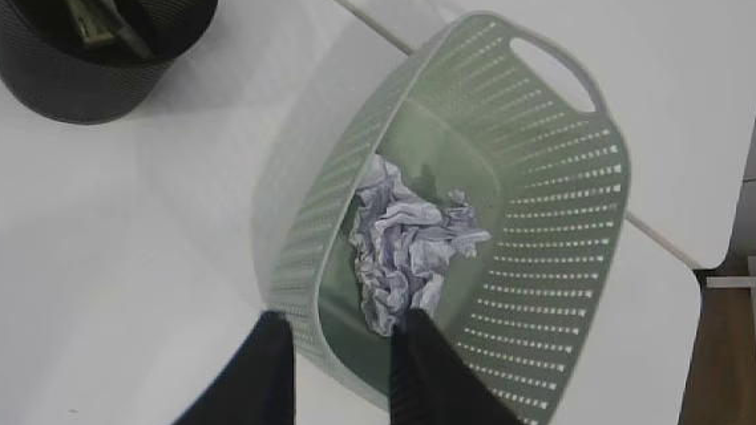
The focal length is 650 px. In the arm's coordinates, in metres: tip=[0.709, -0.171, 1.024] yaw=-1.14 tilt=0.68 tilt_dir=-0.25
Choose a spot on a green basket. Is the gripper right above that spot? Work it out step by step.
Green basket: at (544, 233)
Spot straight below the gripper: (120, 278)
Gap right in the picture ~ 0.250 m
Gap up in the picture ~ 0.024 m
Picture right, in the arm's axes = (cos(yaw), sin(yaw)) = (cos(-1.14), sin(-1.14)) = (0.418, -0.909)
Picture up, in the arm's axes = (-sin(yaw), cos(yaw)) = (0.909, 0.418)
Move = gap right * picture right + gap up * picture up = 0.250 * (0.418, -0.909) + 0.024 * (0.909, 0.418) = (0.126, -0.217) m
New position = tip + move = (0.709, -0.171) + (0.126, -0.217) = (0.835, -0.388) m
Distance to move = sqrt(0.126**2 + (-0.217)**2) = 0.251 m
Lined up (within 0.02 m)? 0.251 >= 0.02, so no
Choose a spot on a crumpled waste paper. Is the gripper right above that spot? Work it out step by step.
Crumpled waste paper: at (405, 245)
Spot straight below the gripper: (120, 278)
Gap right in the picture ~ 0.144 m
Gap up in the picture ~ 0.016 m
Picture right, in the arm's axes = (cos(yaw), sin(yaw)) = (cos(-1.14), sin(-1.14)) = (0.418, -0.909)
Picture up, in the arm's axes = (-sin(yaw), cos(yaw)) = (0.909, 0.418)
Move = gap right * picture right + gap up * picture up = 0.144 * (0.418, -0.909) + 0.016 * (0.909, 0.418) = (0.075, -0.124) m
New position = tip + move = (0.709, -0.171) + (0.075, -0.124) = (0.784, -0.295) m
Distance to move = sqrt(0.075**2 + (-0.124)**2) = 0.145 m
Lined up (within 0.02 m)? 0.145 >= 0.02, so no
